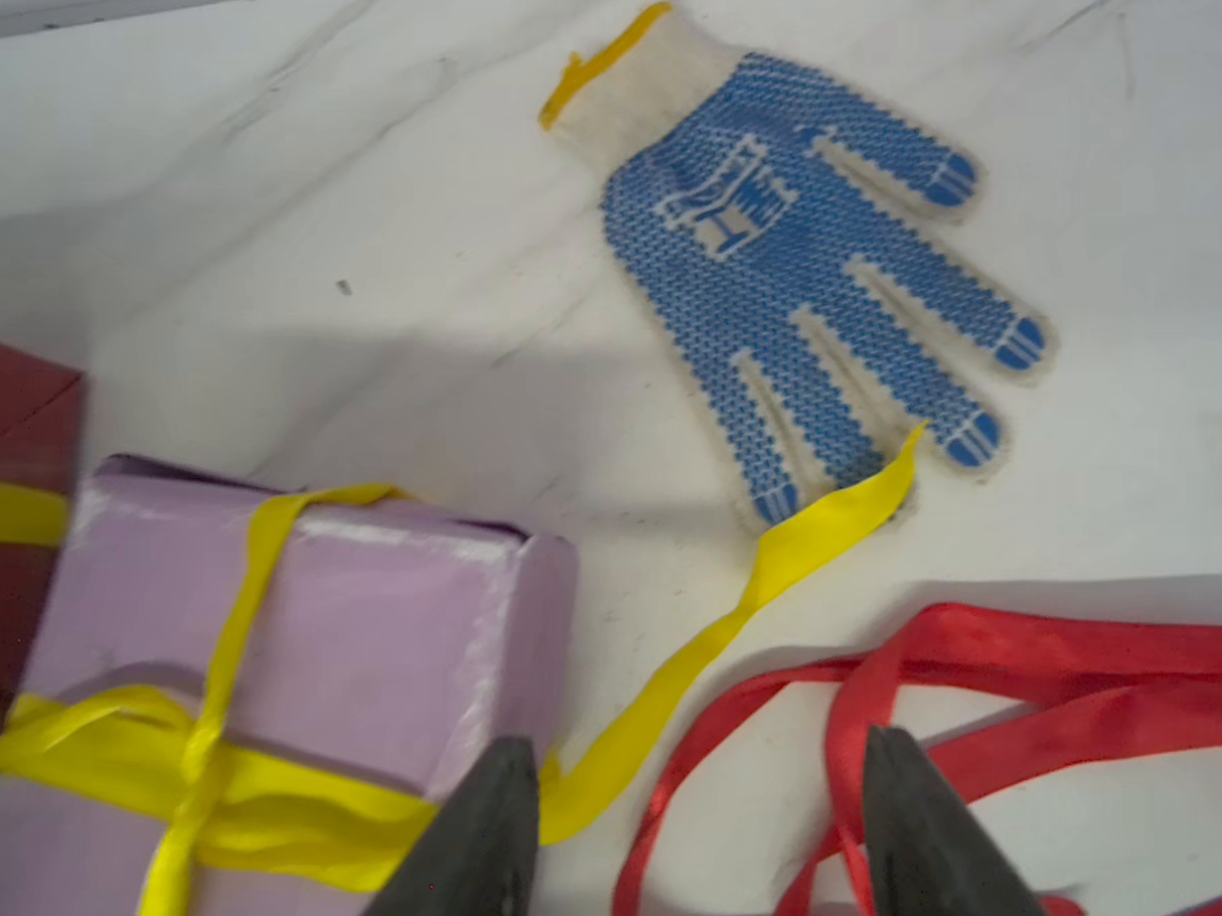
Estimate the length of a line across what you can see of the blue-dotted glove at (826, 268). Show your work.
Real size ≈ 18.7 cm
Endpoints: (691, 18), (913, 428)
Size in pixels = √((913 - 691)² + (428 - 18)²) = 466 px
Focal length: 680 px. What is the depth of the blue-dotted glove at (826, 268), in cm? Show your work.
Distance = focal length × real size / size in pixels = 680 × 18.7 / 466 = 27.3 cm
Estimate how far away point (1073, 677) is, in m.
0.224
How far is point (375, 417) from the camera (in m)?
0.276
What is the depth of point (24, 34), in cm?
34.5
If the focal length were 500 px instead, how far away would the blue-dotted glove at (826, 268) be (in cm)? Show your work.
Distance = focal length × real size / size in pixels = 500 × 18.7 / 466 = 20.1 cm
